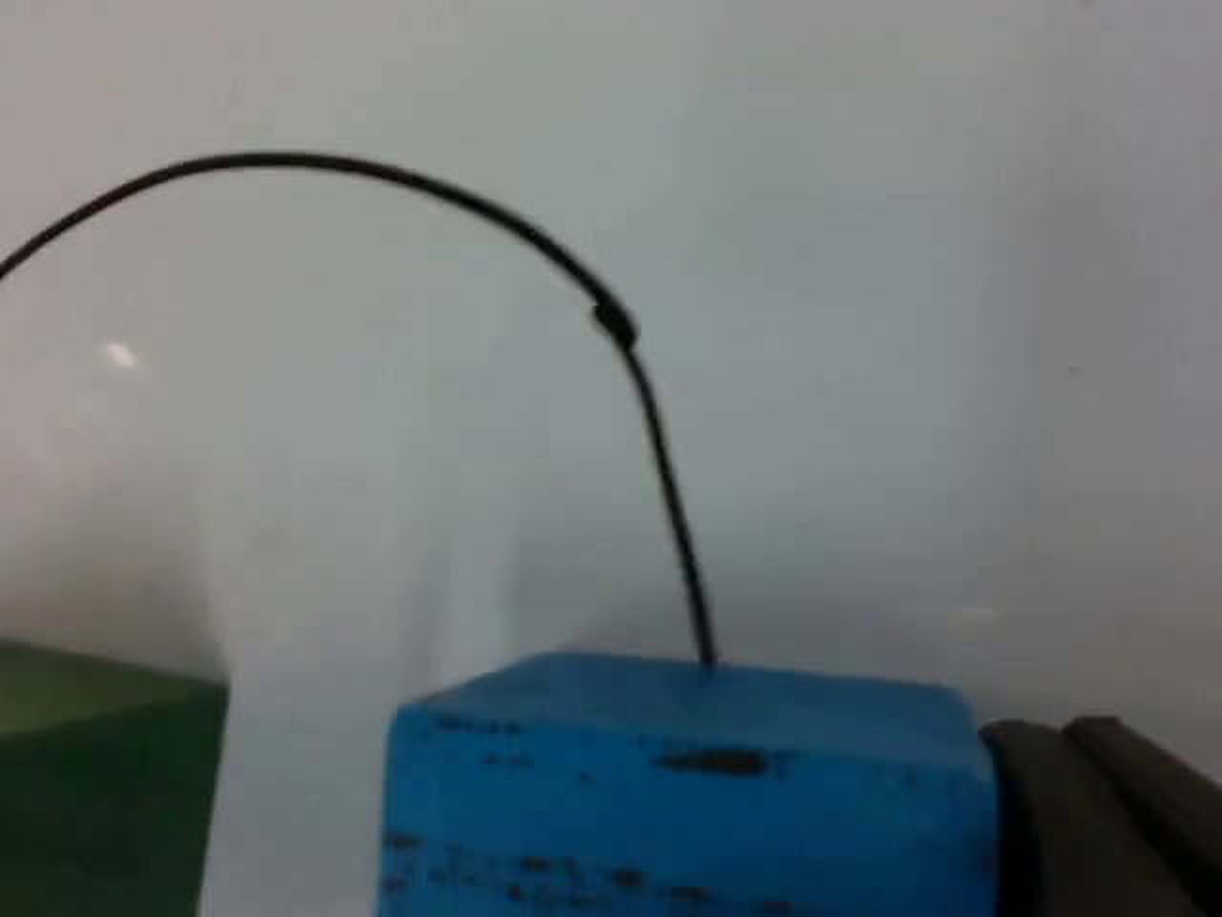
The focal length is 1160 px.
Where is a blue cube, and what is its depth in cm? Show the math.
Location: (688, 795)
Opposite edges: (384, 785), (995, 785)
Size in pixels = 995 − 384 = 611 px
Real size ≈ 5.6 cm
Depth = focal length × real size ÷ size in pixels = 1160 × 5.6 ÷ 611 = 10.6 cm
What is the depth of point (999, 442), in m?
0.150
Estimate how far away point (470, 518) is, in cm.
16.6
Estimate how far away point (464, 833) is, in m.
0.111
